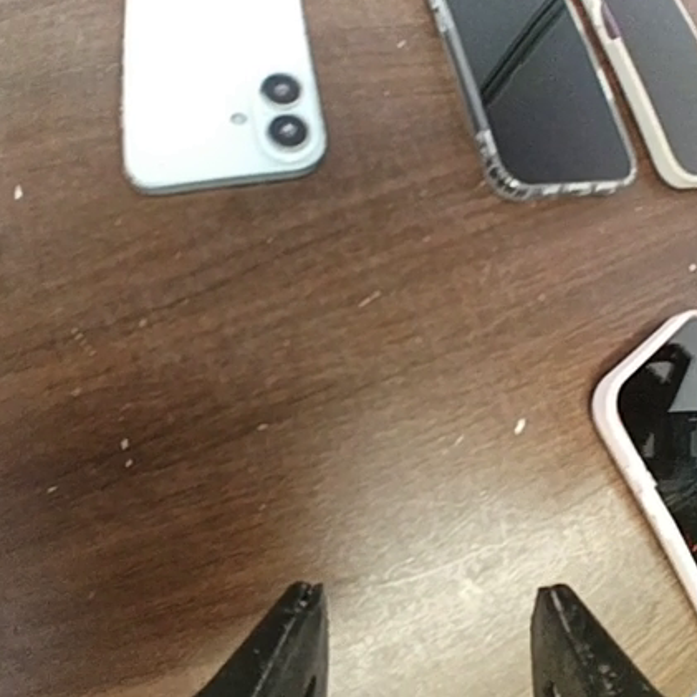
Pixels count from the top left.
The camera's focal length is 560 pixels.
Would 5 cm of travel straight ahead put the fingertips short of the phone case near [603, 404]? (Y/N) Y
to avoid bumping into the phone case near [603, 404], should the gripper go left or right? left
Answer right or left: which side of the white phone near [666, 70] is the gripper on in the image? left
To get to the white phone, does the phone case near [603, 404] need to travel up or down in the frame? up
